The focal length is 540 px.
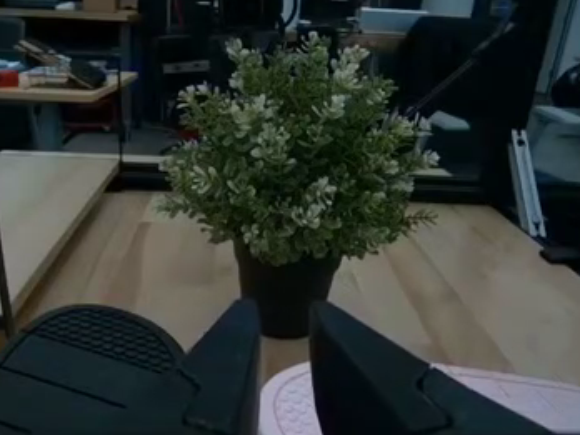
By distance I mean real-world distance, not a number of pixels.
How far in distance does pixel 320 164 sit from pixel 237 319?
0.825 feet

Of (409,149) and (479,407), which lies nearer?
(479,407)

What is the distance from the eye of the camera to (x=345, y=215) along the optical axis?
333 mm

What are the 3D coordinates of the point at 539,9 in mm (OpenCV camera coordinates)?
(311, -261, 720)

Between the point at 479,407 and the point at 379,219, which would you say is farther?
the point at 379,219

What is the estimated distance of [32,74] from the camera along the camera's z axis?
203.6 centimetres

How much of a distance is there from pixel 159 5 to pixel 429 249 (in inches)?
134.72

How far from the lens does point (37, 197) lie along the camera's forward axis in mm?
558

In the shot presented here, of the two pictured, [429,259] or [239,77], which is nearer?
[239,77]

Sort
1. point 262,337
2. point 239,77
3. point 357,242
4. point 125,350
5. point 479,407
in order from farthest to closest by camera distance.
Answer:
1. point 262,337
2. point 239,77
3. point 357,242
4. point 125,350
5. point 479,407

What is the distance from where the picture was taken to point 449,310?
1.648ft

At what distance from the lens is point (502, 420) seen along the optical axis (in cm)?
6.3

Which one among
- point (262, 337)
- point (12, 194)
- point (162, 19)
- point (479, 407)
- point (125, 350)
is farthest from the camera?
point (162, 19)

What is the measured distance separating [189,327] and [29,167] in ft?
1.179

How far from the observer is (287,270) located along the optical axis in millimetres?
397

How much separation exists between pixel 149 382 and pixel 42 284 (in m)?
0.274

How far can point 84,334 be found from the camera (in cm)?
26.9

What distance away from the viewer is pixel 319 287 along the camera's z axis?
0.416m

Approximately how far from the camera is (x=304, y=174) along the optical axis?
1.102 feet

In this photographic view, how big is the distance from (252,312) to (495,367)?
0.376 metres

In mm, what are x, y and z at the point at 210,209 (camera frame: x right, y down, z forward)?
(-52, -5, 350)

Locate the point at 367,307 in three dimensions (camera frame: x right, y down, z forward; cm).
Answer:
(6.8, 8.2, 49.4)

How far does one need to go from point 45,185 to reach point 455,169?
562mm
